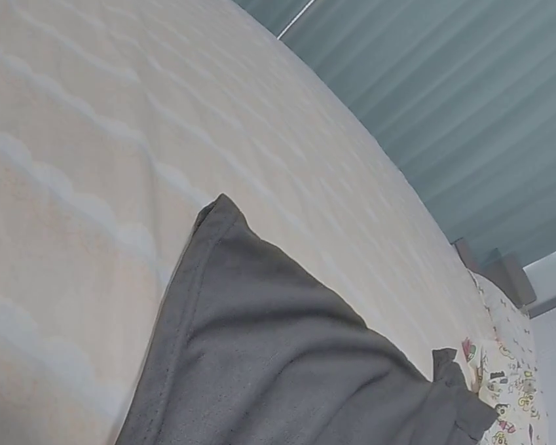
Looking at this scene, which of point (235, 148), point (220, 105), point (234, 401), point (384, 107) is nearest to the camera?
point (234, 401)

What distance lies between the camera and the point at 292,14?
55.24 inches

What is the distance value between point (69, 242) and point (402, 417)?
1.071 feet

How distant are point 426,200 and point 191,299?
182.5cm

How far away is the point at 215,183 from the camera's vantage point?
0.27 metres

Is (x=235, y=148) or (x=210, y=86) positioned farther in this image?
(x=210, y=86)

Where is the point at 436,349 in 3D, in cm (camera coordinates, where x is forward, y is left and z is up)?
(52.8, -26.2, -18.3)

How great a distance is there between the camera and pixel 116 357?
12.5 cm

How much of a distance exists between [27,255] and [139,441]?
95mm

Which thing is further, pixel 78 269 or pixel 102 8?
pixel 102 8

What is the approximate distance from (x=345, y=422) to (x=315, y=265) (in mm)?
142

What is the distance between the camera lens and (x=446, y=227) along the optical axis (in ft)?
6.15

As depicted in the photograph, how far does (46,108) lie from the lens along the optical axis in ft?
0.60

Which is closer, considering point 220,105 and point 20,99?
point 20,99

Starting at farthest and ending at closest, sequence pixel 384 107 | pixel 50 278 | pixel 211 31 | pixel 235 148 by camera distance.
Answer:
pixel 384 107 > pixel 211 31 > pixel 235 148 > pixel 50 278

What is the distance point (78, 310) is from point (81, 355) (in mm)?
21

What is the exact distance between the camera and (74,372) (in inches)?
4.20

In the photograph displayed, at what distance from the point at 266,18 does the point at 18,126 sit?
1492 millimetres

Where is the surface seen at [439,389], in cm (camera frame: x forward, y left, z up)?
(42.3, -22.8, -20.1)

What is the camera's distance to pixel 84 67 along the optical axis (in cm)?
24.6

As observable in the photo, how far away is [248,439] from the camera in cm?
14.7

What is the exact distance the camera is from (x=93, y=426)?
10.0 cm

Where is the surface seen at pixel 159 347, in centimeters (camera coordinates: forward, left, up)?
(14.2, 5.2, -5.6)
